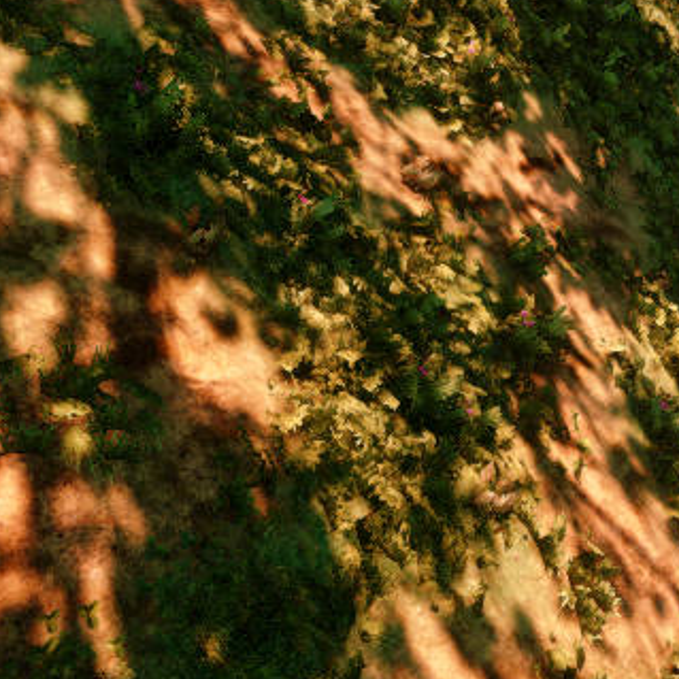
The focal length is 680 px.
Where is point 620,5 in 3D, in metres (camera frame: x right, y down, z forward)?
(4.37, -5.33, 11.15)

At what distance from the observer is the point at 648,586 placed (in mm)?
6239

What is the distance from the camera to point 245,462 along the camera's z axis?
14.7 feet

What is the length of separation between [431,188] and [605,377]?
2.64 m

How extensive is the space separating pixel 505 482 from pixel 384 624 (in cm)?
168

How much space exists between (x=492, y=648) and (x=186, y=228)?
3732 mm

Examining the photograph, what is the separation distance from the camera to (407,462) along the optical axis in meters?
5.29

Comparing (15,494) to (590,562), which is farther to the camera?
(590,562)

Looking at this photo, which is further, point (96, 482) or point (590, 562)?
point (590, 562)

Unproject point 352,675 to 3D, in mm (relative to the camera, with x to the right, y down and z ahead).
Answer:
(48, 2026, 4257)

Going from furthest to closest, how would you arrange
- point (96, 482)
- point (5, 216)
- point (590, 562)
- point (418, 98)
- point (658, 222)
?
point (658, 222)
point (418, 98)
point (590, 562)
point (5, 216)
point (96, 482)

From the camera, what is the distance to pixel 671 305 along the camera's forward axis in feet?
29.8

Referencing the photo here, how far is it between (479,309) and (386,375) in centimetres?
157

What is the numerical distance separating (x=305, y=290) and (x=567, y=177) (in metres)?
5.42

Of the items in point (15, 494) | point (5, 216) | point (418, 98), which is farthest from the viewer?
point (418, 98)

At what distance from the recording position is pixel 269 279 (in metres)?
5.35

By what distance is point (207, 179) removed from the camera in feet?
17.9

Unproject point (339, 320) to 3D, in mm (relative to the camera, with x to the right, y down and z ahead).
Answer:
(-32, -170, 5598)

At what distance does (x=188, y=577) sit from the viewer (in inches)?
155

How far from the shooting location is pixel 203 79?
5.98 m

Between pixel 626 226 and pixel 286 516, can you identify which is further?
pixel 626 226

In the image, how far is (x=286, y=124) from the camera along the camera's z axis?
6388 mm

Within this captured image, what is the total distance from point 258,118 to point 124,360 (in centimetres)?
288
